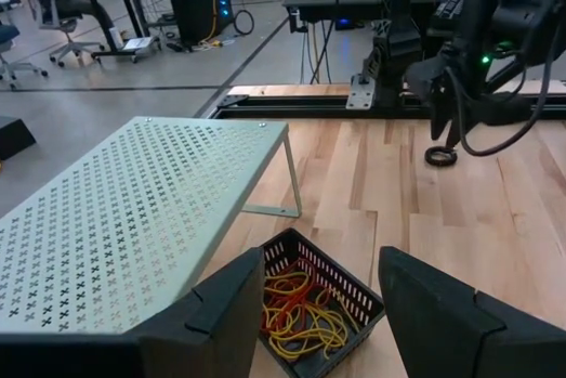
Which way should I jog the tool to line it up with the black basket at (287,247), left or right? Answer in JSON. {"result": "left"}
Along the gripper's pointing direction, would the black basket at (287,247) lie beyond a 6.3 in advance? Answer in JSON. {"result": true}
